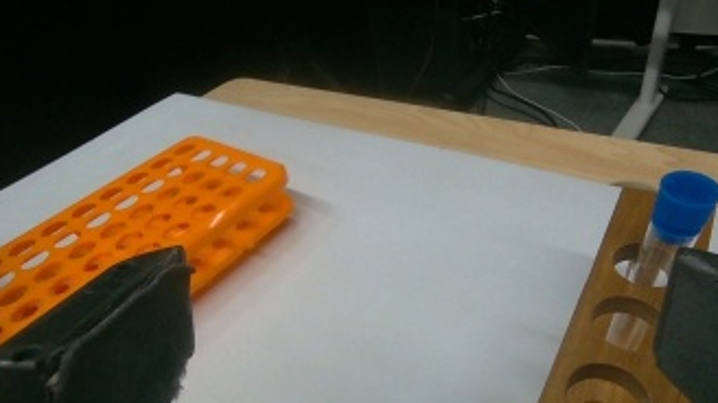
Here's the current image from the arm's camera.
Q: Which object has the greater depth, the orange rack or the blue cap?
A: In this photo, of the orange rack and the blue cap, the more distant one is the orange rack.
Q: Guess the length of the blue cap.
A: From one end to the other, the blue cap is roughly 0.8 inches.
